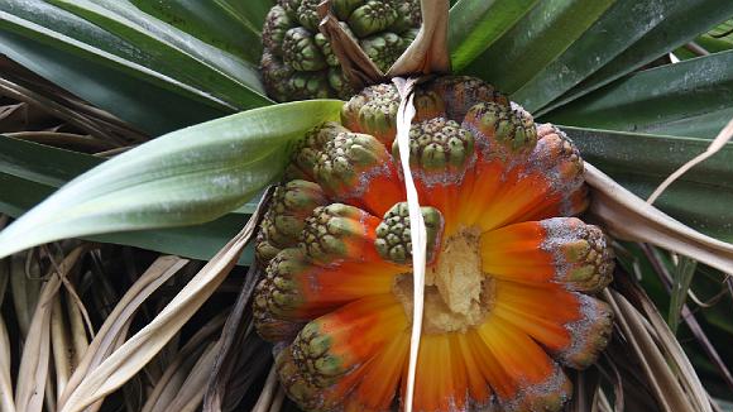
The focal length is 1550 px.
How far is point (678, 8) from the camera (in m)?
0.86
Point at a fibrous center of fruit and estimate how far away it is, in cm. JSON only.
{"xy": [453, 286], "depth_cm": 77.8}
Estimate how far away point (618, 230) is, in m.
0.81
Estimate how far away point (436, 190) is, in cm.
75.8
